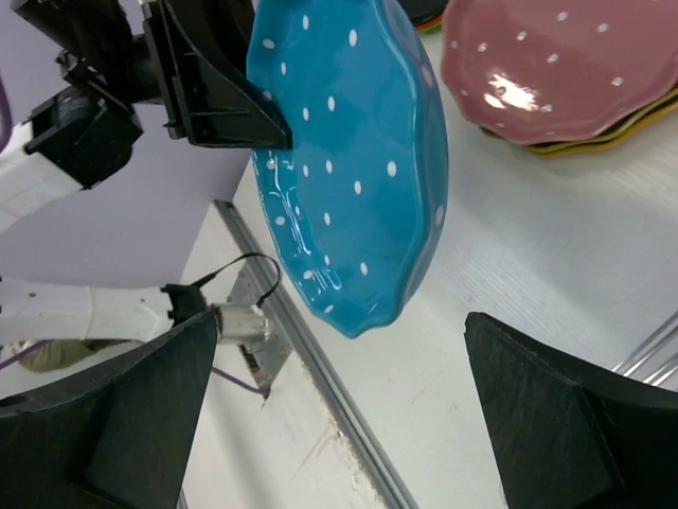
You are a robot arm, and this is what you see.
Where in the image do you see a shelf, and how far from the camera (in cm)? Not found.
